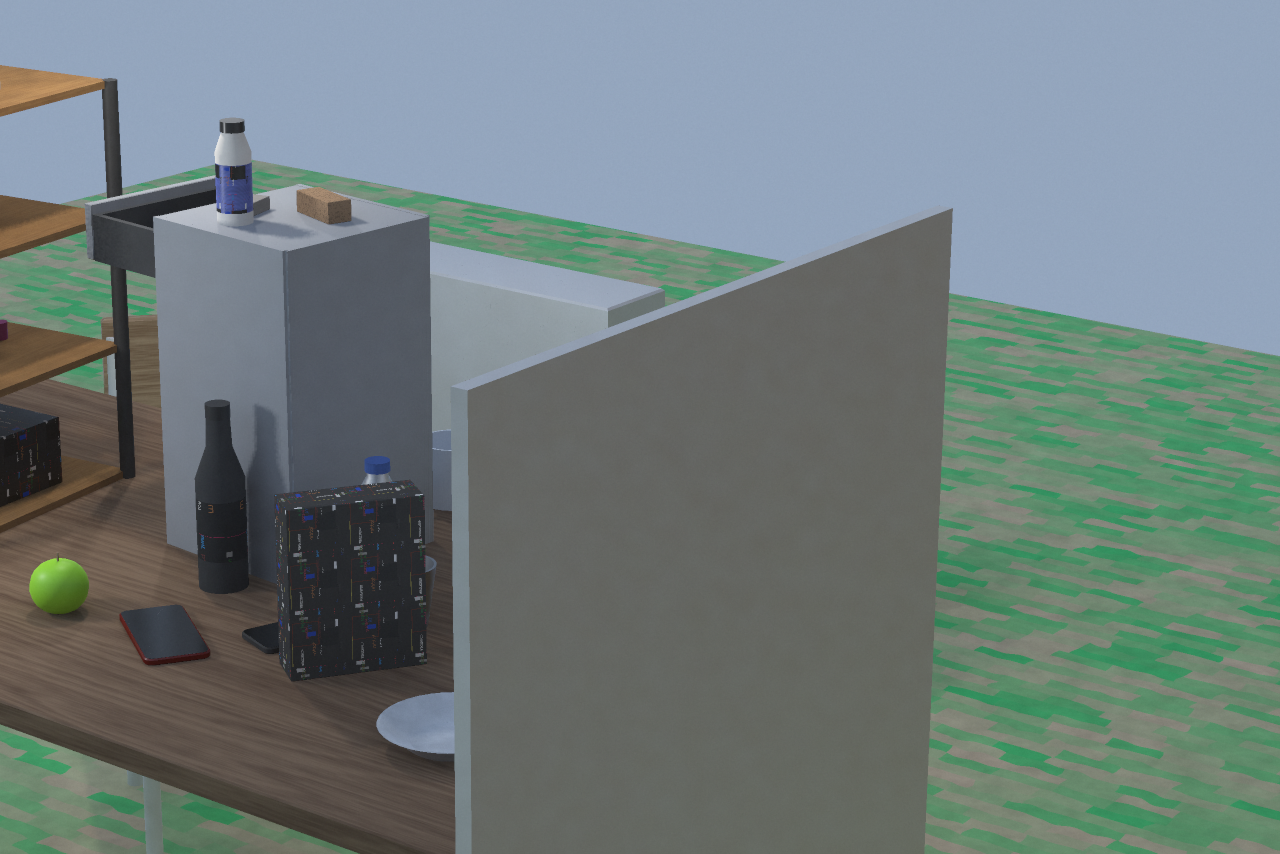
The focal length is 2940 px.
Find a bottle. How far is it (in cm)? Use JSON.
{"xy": [233, 174], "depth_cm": 350.5}
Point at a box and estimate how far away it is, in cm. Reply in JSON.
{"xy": [324, 205], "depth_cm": 353.6}
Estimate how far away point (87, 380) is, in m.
7.433
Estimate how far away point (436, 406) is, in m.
5.182
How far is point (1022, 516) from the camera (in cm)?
654.1
